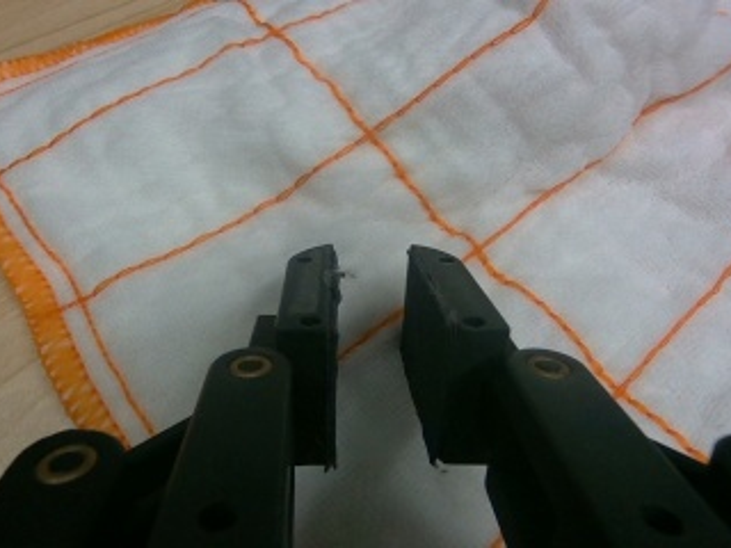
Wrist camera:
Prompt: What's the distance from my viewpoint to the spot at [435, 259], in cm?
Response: 9.2

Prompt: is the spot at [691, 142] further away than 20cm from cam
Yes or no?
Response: No.

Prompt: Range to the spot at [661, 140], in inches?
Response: 5.6

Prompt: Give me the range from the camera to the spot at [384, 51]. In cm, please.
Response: 15.5

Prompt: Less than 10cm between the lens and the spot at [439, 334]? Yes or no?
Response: Yes.

